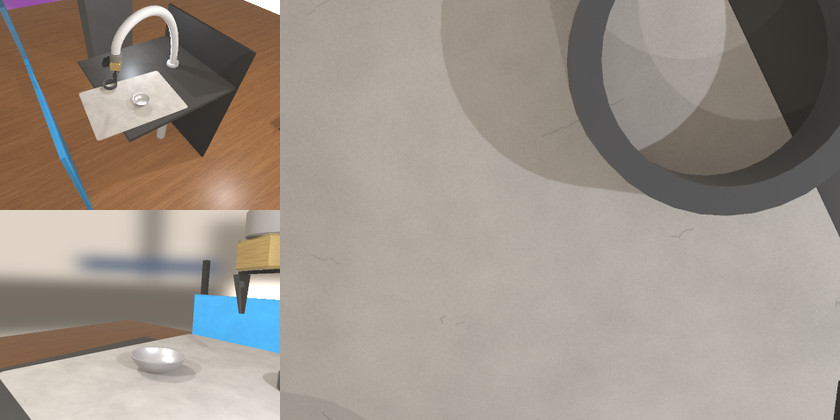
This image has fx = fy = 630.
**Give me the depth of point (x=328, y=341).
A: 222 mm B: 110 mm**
A

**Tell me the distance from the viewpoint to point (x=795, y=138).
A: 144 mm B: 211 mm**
B

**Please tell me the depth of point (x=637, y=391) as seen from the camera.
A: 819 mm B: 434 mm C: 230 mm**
C

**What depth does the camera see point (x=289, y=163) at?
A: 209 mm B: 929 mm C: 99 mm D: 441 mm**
A

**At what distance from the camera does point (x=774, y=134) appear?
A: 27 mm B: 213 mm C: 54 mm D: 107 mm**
B

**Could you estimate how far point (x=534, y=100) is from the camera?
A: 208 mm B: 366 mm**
A

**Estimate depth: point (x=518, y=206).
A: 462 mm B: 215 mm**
B

